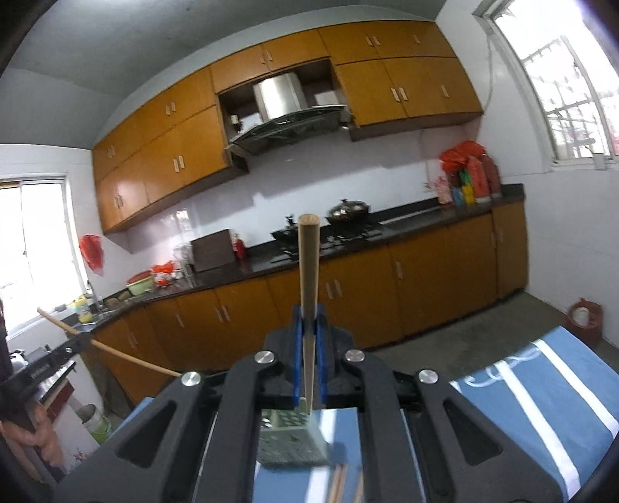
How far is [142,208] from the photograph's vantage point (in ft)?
5.345

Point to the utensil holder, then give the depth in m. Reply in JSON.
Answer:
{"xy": [294, 439], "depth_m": 0.260}

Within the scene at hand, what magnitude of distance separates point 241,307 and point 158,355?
3.116ft

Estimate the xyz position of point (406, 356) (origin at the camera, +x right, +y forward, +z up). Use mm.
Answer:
(618, 1318, -662)

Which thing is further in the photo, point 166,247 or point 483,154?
point 166,247

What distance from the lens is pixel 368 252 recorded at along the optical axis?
1345 mm

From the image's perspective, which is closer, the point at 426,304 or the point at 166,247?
the point at 426,304

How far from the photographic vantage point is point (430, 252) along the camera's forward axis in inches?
51.58

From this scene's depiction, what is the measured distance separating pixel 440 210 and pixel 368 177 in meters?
0.628

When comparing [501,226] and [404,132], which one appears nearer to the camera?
[501,226]

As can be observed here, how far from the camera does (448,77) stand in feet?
4.019

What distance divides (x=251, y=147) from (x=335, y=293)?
3.886ft

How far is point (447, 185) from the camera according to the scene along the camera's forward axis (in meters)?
1.641

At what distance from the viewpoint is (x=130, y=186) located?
1600 millimetres

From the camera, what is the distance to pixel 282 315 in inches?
57.60

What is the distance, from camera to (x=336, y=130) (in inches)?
68.90

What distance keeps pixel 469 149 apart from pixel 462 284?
1.090m

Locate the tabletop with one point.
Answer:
(561, 391)

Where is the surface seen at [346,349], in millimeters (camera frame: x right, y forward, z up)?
(14, 85, -37)
